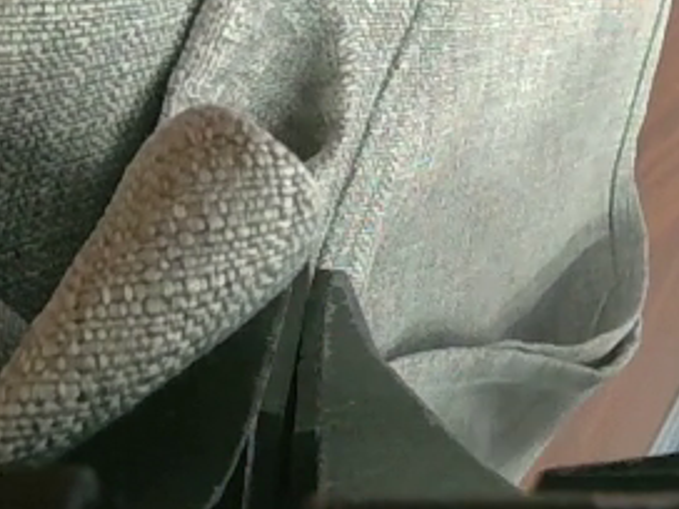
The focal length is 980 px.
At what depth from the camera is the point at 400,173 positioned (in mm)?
174

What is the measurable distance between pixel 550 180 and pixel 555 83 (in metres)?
0.03

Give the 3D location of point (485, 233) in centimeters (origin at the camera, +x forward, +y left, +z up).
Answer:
(22.4, -3.3, 0.5)

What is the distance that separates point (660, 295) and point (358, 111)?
14.64 inches

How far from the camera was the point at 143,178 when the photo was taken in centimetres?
9.6

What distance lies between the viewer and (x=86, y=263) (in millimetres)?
93

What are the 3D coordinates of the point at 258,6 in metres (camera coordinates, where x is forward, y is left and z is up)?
(0.115, 0.010, 0.030)

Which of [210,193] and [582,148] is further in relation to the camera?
[582,148]

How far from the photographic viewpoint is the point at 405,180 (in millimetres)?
177

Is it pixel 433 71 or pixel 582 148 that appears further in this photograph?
pixel 582 148

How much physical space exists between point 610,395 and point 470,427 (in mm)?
216

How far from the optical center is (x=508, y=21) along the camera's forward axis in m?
0.19

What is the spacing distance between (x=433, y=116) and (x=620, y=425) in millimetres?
370

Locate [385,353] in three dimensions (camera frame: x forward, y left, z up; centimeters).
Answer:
(19.7, -0.9, -1.9)

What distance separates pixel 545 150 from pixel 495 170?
31 mm

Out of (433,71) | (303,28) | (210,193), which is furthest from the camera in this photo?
(433,71)

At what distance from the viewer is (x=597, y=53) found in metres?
0.25

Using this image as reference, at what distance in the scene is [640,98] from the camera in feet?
0.97

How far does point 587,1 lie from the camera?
22.9 cm

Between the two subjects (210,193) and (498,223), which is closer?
(210,193)

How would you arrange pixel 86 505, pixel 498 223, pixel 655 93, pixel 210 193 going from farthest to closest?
pixel 655 93 → pixel 498 223 → pixel 210 193 → pixel 86 505

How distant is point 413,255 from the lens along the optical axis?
0.630 feet
